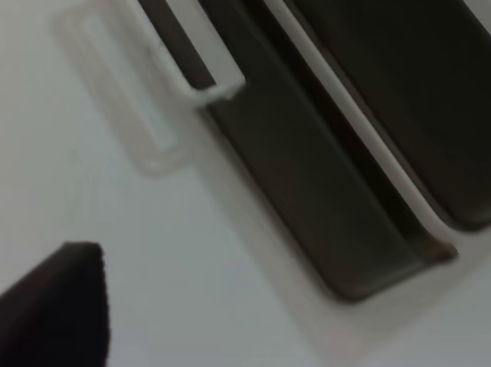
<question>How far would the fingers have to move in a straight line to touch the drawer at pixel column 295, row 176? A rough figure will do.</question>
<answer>24 centimeters away.</answer>
